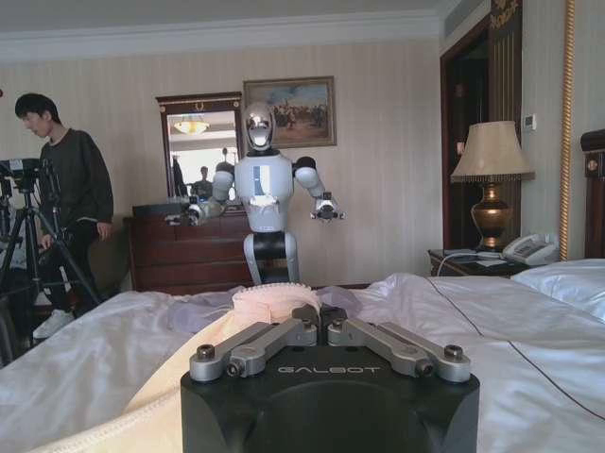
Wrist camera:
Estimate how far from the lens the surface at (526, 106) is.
2130 millimetres.
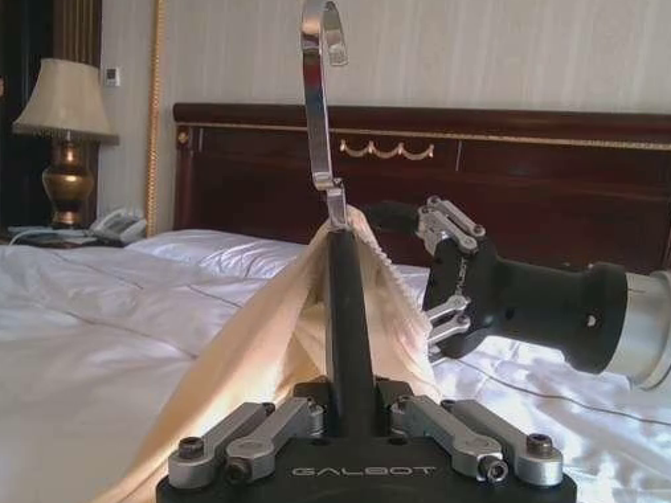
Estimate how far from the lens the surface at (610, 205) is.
1527 millimetres.
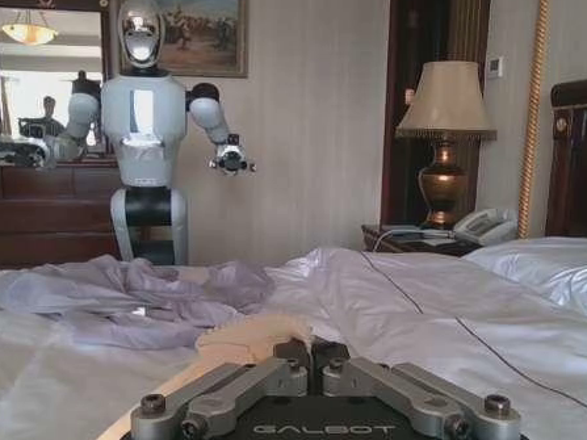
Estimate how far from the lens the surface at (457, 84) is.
2186 millimetres.
